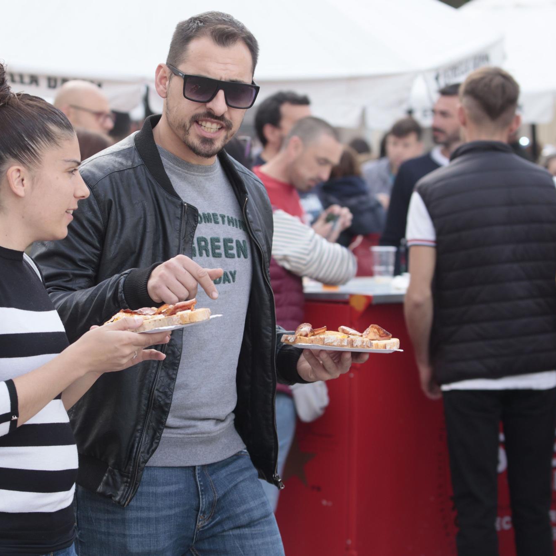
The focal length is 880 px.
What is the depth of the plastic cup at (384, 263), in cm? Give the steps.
Endpoints: (384, 245), (384, 277)
Real size ≈ 19.8 cm
Apparent size = 277 - 245 = 32 px
Depth = focal length · real size / apparent size = 880 · 19.8 / 32 = 544.5 cm
